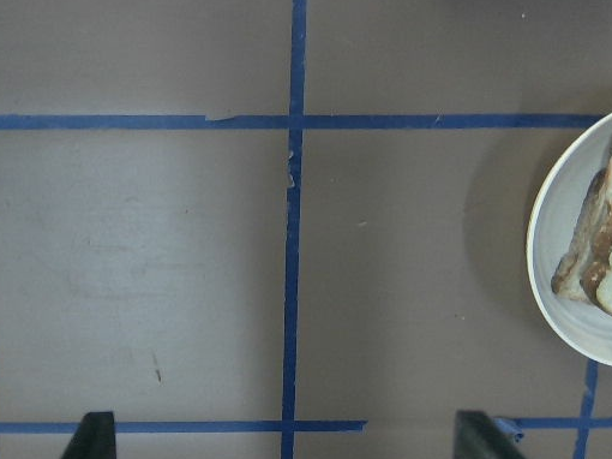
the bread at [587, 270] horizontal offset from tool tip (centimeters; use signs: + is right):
23.2
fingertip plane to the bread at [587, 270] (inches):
9.2
